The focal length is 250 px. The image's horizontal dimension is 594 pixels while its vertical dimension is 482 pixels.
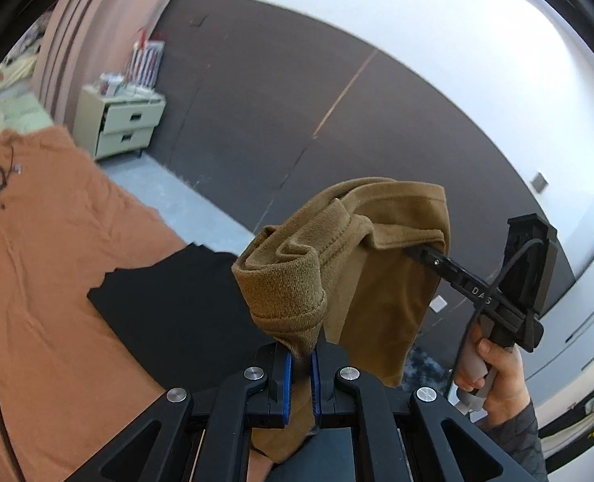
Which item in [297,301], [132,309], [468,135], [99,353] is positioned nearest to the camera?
[297,301]

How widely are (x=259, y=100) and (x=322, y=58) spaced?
0.346 m

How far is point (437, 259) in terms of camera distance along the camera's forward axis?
158 millimetres

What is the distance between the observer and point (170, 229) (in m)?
0.483

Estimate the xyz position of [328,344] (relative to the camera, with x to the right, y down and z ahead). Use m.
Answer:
(0.013, 0.041, 0.093)

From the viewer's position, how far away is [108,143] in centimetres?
93.9

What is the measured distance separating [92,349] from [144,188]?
115.9 centimetres

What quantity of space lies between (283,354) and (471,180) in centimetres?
116.4

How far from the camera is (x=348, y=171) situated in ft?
3.466

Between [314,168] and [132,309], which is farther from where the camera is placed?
[314,168]

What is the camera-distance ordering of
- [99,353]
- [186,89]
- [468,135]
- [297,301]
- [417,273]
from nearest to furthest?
[297,301] < [417,273] < [99,353] < [468,135] < [186,89]

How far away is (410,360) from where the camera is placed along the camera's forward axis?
1212mm

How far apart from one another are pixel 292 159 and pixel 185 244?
764mm

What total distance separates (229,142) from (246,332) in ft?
3.393

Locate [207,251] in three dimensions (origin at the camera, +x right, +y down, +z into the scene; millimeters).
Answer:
(-179, 20, 483)

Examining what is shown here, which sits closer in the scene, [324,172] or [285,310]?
[285,310]

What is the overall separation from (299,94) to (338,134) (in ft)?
0.824

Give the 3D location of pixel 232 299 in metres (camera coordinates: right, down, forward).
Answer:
(-0.114, 0.101, 0.421)

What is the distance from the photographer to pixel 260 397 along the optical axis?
67 mm

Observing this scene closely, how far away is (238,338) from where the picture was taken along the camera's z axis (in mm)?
369

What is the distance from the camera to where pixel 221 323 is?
14.79 inches

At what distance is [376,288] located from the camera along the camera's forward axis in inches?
6.58
